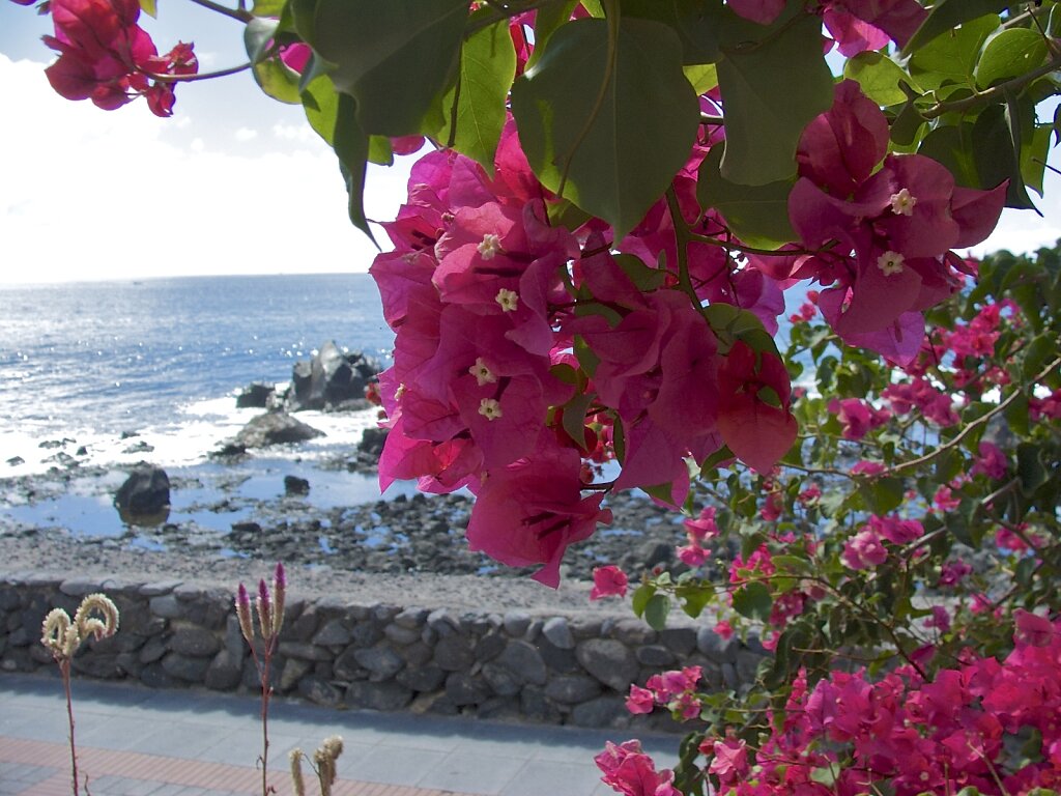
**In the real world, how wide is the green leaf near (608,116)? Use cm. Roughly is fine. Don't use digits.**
six centimetres

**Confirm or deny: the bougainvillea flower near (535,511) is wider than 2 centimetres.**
yes

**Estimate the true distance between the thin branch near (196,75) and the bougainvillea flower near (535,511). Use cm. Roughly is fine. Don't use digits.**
twenty centimetres

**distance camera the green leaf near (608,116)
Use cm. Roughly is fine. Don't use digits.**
forty-five centimetres

